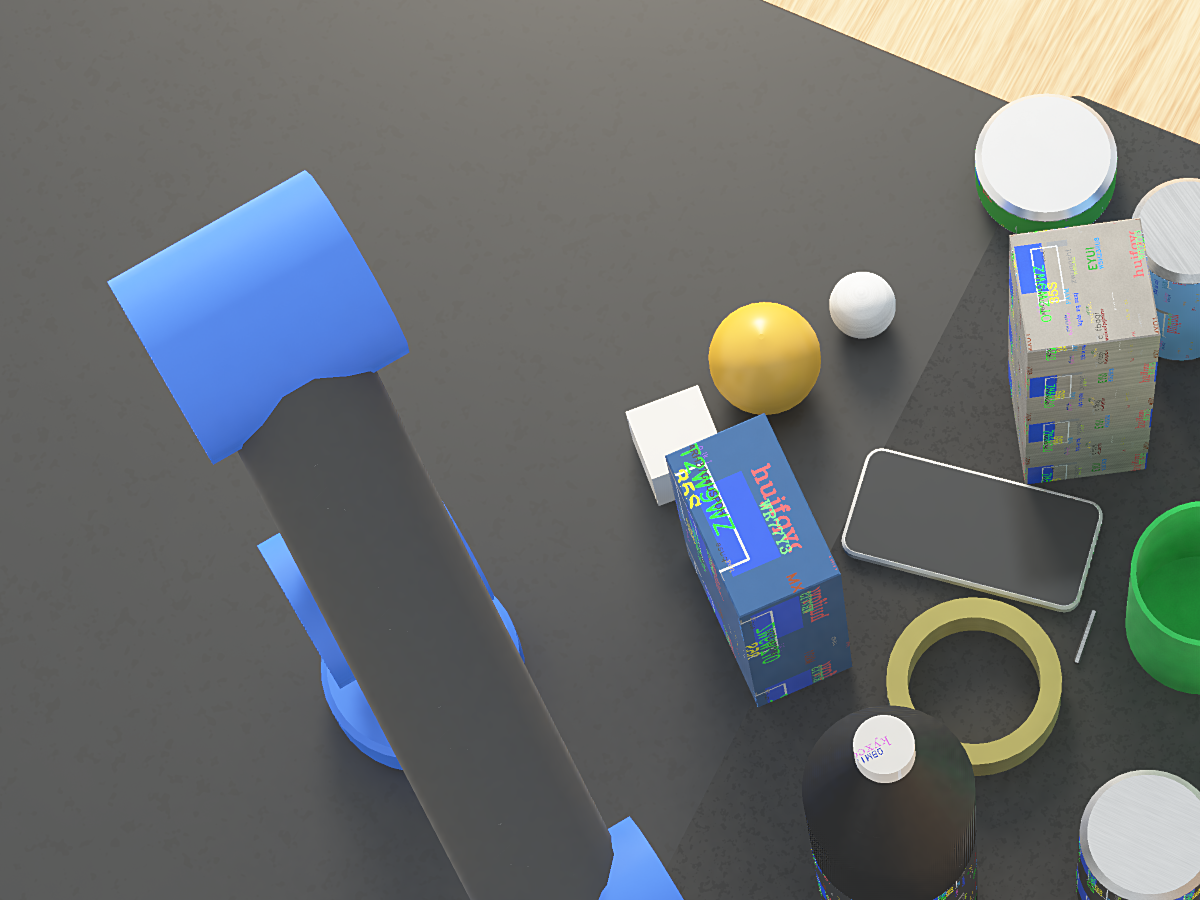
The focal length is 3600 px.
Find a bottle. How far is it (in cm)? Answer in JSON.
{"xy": [891, 809], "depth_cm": 178.0}
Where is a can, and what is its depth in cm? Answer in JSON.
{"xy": [1045, 164], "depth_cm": 215.8}
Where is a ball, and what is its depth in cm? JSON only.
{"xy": [862, 305], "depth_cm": 213.5}
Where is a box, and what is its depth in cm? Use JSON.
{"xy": [761, 559], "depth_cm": 194.8}
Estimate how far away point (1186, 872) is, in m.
1.919
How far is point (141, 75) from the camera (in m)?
2.285
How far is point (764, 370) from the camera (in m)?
2.102
